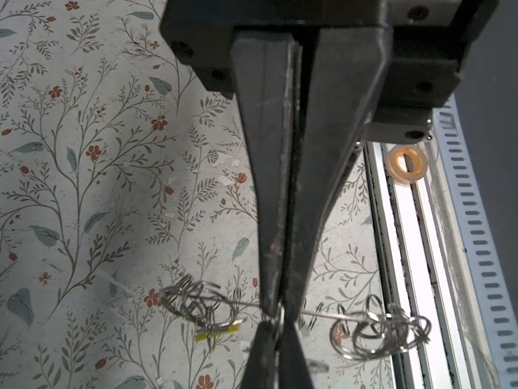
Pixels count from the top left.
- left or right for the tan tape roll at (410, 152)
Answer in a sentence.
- The tan tape roll at (410, 152) is positioned to the gripper's right.
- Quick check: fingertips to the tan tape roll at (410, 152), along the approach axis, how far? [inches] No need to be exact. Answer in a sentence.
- The remaining forward travel before the fingers are even with the tan tape roll at (410, 152) is 10 inches.
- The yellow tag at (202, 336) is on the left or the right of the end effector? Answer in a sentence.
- To reach the yellow tag at (202, 336), the hand has to go left.
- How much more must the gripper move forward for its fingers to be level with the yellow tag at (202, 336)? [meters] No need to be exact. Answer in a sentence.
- In the pointing direction, the distance still to close between the jaws and the yellow tag at (202, 336) is 0.12 meters.
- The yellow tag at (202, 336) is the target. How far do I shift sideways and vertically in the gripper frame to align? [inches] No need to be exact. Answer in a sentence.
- Aligning the claw with the yellow tag at (202, 336) in the tool frame takes 3 inches to the left and 6 inches down.
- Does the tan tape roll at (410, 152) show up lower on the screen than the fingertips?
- No.
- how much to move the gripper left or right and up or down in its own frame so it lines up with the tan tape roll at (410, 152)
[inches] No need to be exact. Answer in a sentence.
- The sideways and vertical offset from the gripper's axis to the tan tape roll at (410, 152) is 7 inches to the right and 2 inches down.
